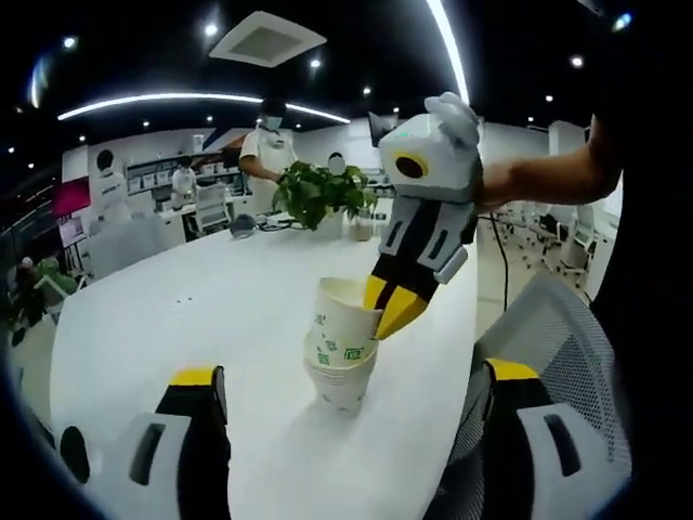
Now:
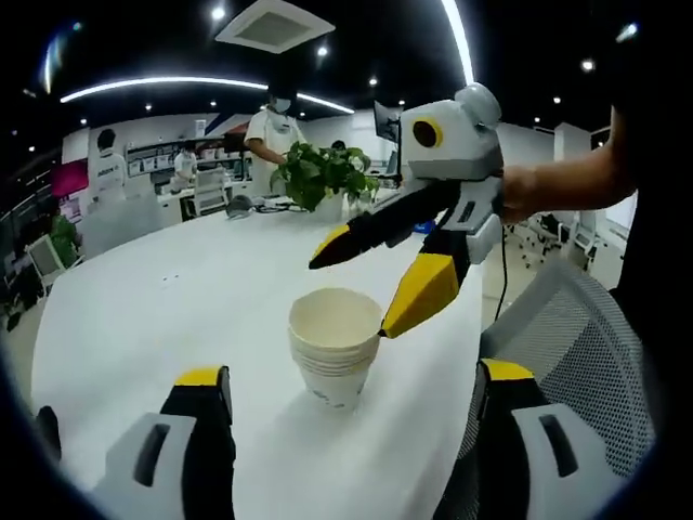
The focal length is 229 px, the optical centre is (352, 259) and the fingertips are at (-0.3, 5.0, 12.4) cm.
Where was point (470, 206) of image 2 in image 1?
[442, 238]
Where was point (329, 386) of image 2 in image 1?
[334, 391]
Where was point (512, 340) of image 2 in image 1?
[502, 347]
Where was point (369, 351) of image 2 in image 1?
[369, 360]
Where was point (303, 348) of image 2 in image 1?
[312, 360]
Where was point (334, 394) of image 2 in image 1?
[337, 399]
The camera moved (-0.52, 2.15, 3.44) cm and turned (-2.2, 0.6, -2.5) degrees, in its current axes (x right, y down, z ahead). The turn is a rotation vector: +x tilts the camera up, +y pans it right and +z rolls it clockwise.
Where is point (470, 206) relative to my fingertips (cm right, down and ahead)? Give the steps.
Match in image 1: (442, 238)
Lens distortion: too large to triangulate
Estimated depth: about 14.1 cm
Right of the camera: about 8.2 cm
Down from the camera: about -3.7 cm
Offset = (right, down, depth) - fingertips = (8.2, -3.7, 14.1) - (-0.3, 5.0, 12.4) = (8.5, -8.7, 1.7) cm
Between the fingers? no
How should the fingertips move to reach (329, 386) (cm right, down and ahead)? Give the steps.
Match in image 1: (334, 391)
Lens distortion: too large to triangulate
Estimated depth: about 16.3 cm
Right of the camera: about -1.8 cm
Down from the camera: about 10.1 cm
Offset = (right, down, depth) - fingertips = (-1.8, 10.1, 16.3) - (-0.3, 5.0, 12.4) = (-1.5, 5.1, 3.9) cm
Between the fingers? no
